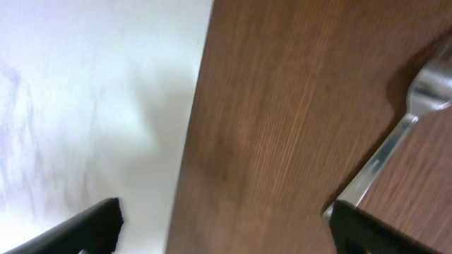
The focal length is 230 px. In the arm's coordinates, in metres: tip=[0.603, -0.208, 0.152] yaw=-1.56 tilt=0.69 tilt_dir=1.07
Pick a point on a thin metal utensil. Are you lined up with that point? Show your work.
Thin metal utensil: at (429, 99)
Spot straight below the gripper: (318, 148)
Error right in the image ≈ 0.077 m
Error up in the image ≈ 0.047 m
Image right, in the arm's axes = (cos(yaw), sin(yaw)) = (cos(-1.56), sin(-1.56)) = (0.011, -1.000)
Image up, in the arm's axes = (-sin(yaw), cos(yaw)) = (1.000, 0.011)
Move = error right * image right + error up * image up = 0.077 * (0.011, -1.000) + 0.047 * (1.000, 0.011) = (0.048, -0.076) m
Goal = tip + move = (0.603, -0.208) + (0.048, -0.076) = (0.651, -0.284) m
Length of the move = sqrt(0.048^2 + (-0.076)^2) = 0.090 m
Lined up (within 0.02 m)? 0.090 >= 0.02, so no
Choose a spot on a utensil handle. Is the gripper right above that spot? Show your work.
Utensil handle: at (352, 195)
Spot straight below the gripper: (318, 148)
Error right in the image ≈ 0.031 m
Error up in the image ≈ -0.038 m
Image right, in the arm's axes = (cos(yaw), sin(yaw)) = (cos(-1.56), sin(-1.56)) = (0.011, -1.000)
Image up, in the arm's axes = (-sin(yaw), cos(yaw)) = (1.000, 0.011)
Move = error right * image right + error up * image up = 0.031 * (0.011, -1.000) + (-0.038) * (1.000, 0.011) = (-0.038, -0.031) m
Goal = tip + move = (0.603, -0.208) + (-0.038, -0.031) = (0.565, -0.239) m
Length of the move = sqrt((-0.038)^2 + (-0.031)^2) = 0.049 m
Lined up (within 0.02 m)? 0.049 >= 0.02, so no
